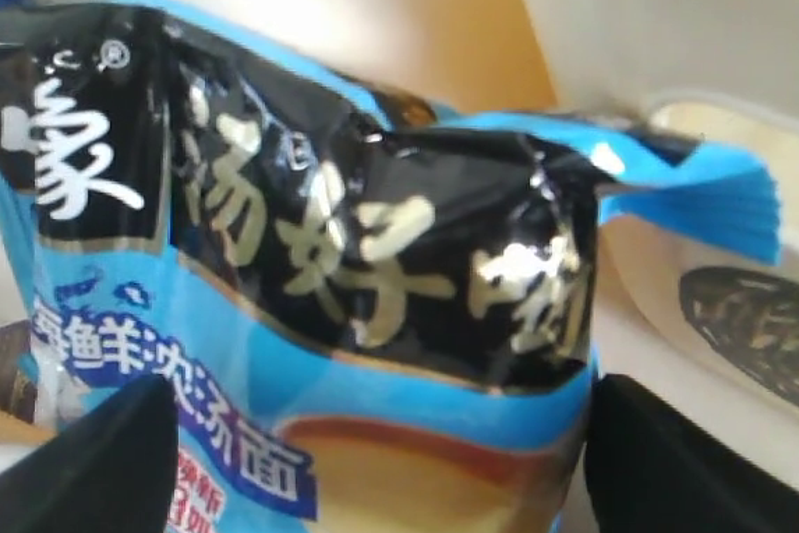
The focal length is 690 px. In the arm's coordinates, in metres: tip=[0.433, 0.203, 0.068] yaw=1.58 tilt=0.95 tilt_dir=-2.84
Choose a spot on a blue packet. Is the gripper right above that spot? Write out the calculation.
Blue packet: pixel (335, 295)
Going straight down, the gripper lands at: (384, 420)
Offset right in the image ≈ 0.004 m
Offset up in the image ≈ 0.008 m
Image right, in the arm's axes = (cos(yaw), sin(yaw)) = (cos(1.58), sin(1.58)) = (-0.009, 1.000)
Image up, in the arm's axes = (-sin(yaw), cos(yaw)) = (-1.000, -0.009)
Move = offset right · image right + offset up · image up = 0.004 · (-0.009, 1.000) + 0.008 · (-1.000, -0.009) = (-0.008, 0.004) m
Target = tip + move = (0.433, 0.203) + (-0.008, 0.004) = (0.425, 0.207) m
Distance to move = √((-0.008)² + 0.004²) = 0.009 m
Lined up (within 0.02 m)? 0.009 < 0.02, so yes
